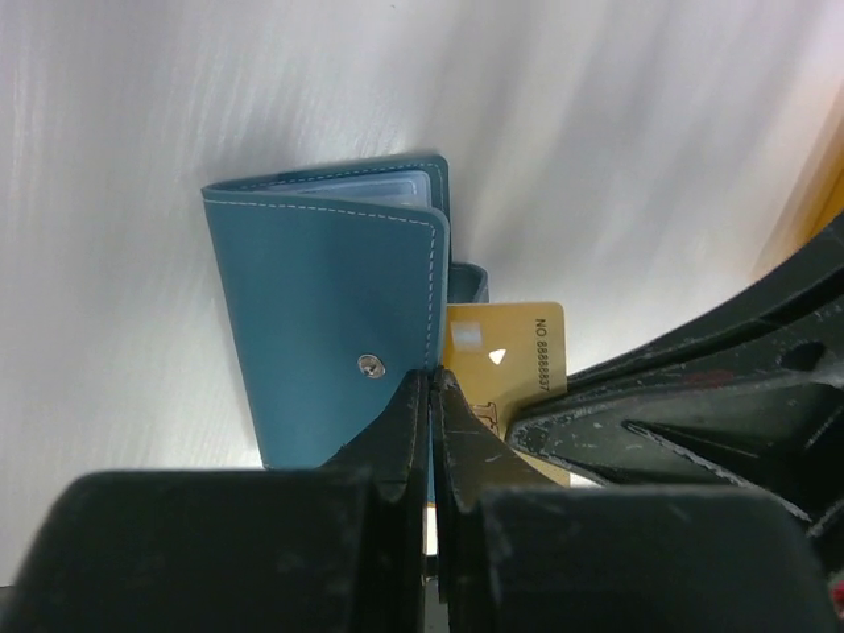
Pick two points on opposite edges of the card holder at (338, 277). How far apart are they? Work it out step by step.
Real size: about 9.4 cm
Edge pixels: (232, 332), (484, 275)
Apparent size = sqrt((484 - 232)^2 + (332 - 275)^2) = 258 px
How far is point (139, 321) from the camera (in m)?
0.163
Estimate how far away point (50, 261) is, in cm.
14.6
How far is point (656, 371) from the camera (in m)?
0.139
